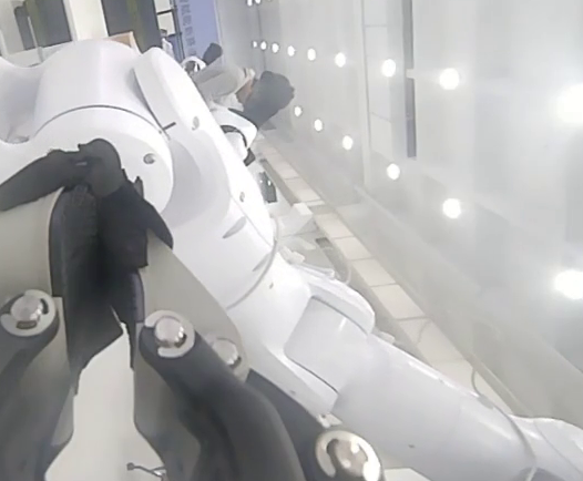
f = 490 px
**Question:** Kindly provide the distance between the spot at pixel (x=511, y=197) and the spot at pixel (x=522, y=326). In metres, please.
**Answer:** Approx. 1.24 metres

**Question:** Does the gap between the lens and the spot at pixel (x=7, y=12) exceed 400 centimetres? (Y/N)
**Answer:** N

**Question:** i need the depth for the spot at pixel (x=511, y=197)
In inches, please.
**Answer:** Approx. 217 inches

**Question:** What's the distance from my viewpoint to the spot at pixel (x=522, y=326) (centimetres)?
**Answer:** Approx. 580 centimetres

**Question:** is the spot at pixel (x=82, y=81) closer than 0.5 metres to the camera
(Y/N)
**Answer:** Y

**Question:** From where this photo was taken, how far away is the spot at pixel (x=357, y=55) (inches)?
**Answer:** Approx. 268 inches

